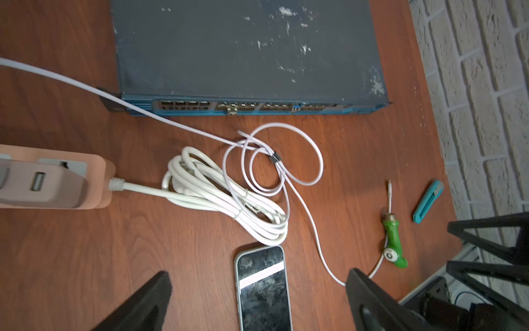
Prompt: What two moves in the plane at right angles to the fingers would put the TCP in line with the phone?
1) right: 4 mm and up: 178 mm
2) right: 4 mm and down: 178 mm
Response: 2

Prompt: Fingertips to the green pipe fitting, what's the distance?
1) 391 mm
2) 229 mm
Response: 1

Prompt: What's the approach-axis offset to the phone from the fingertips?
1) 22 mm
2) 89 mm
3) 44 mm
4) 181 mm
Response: 2

